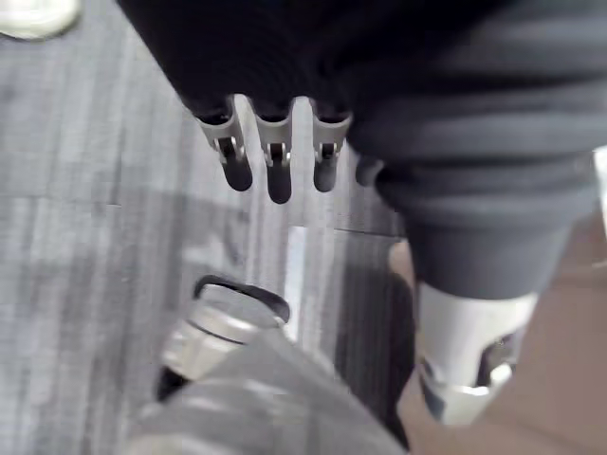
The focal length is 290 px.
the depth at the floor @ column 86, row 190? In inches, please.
17.6 in
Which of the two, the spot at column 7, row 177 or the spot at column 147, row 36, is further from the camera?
the spot at column 7, row 177
